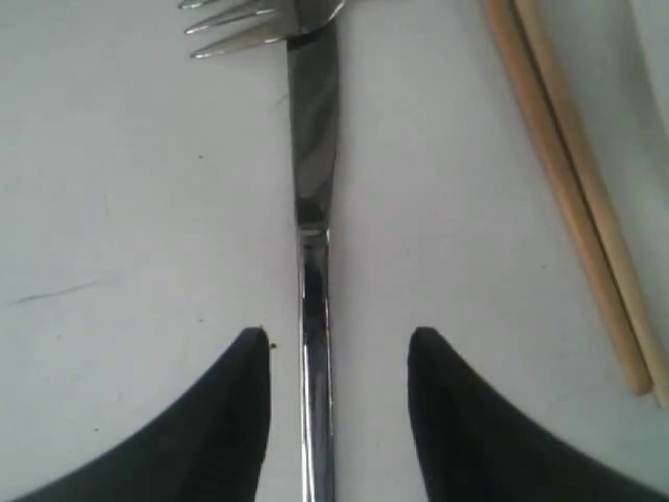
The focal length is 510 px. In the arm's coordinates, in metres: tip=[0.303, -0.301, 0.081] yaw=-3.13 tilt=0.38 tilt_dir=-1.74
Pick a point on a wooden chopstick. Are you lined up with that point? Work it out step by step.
Wooden chopstick: at (503, 18)
Spot straight below the gripper: (326, 324)
Offset right in the image ≈ 0.059 m
Offset up in the image ≈ 0.103 m
Image right, in the arm's axes = (cos(yaw), sin(yaw)) = (cos(-3.13), sin(-3.13)) = (-1.000, -0.012)
Image up, in the arm's axes = (-sin(yaw), cos(yaw)) = (0.012, -1.000)
Move = offset right * image right + offset up * image up = 0.059 * (-1.000, -0.012) + 0.103 * (0.012, -1.000) = (-0.058, -0.104) m
Target = tip + move = (0.303, -0.301) + (-0.058, -0.104) = (0.245, -0.405) m
Distance to move = sqrt((-0.058)^2 + (-0.104)^2) = 0.119 m
Lined up (within 0.02 m)? 0.119 >= 0.02, so no
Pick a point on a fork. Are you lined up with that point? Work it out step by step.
Fork: at (300, 21)
Spot straight below the gripper: (326, 324)
Offset right in the image ≈ -0.009 m
Offset up in the image ≈ 0.102 m
Image right, in the arm's axes = (cos(yaw), sin(yaw)) = (cos(-3.13), sin(-3.13)) = (-1.000, -0.012)
Image up, in the arm's axes = (-sin(yaw), cos(yaw)) = (0.012, -1.000)
Move = offset right * image right + offset up * image up = -0.009 * (-1.000, -0.012) + 0.102 * (0.012, -1.000) = (0.010, -0.102) m
Target = tip + move = (0.303, -0.301) + (0.010, -0.102) = (0.313, -0.403) m
Distance to move = sqrt(0.010^2 + (-0.102)^2) = 0.102 m
Lined up (within 0.02 m)? 0.102 >= 0.02, so no
